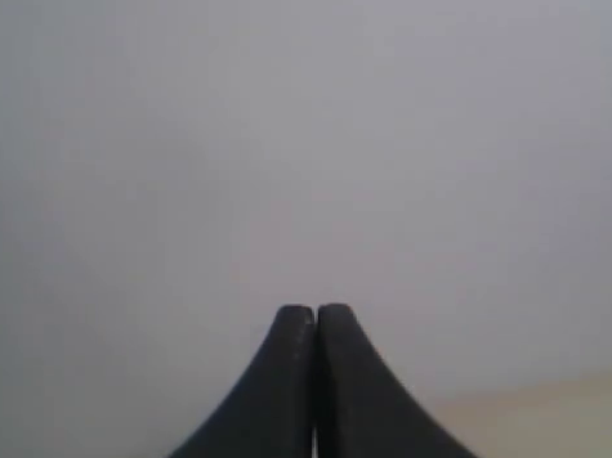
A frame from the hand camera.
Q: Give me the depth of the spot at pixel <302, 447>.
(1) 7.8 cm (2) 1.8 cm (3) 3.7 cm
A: 1
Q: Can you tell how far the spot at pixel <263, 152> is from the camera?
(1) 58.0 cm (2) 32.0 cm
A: 1
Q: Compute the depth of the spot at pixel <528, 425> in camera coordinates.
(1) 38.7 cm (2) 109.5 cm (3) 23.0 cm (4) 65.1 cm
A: 4
